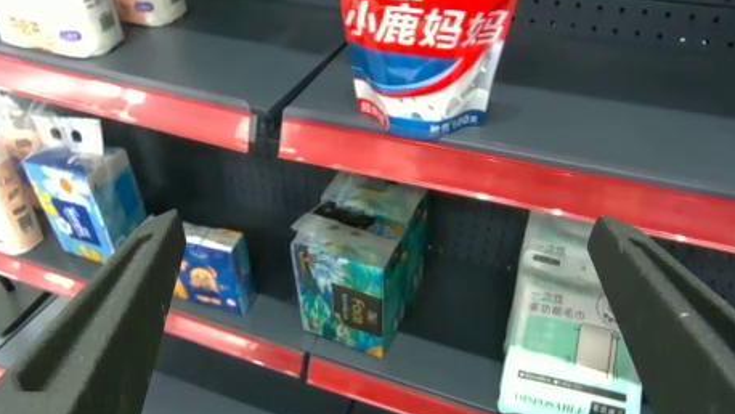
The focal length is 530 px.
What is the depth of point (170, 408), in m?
1.055
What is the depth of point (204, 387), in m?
1.093
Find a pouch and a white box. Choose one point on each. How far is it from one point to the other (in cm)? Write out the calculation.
Pouch: at (424, 39), depth ≈ 42.9 cm
White box: at (575, 344), depth ≈ 69.8 cm
Difference in the image plane ≈ 37.7 cm
Depth difference = 69.8 - 42.9 = 26.9 cm
Total distance = √(difference in the image plane² + depth difference²) = √(37.7² + 26.9²) = 46.3 cm
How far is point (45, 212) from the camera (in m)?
0.913
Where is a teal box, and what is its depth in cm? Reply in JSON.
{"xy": [355, 263], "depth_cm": 65.6}
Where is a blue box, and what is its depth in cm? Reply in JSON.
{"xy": [79, 199], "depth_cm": 78.7}
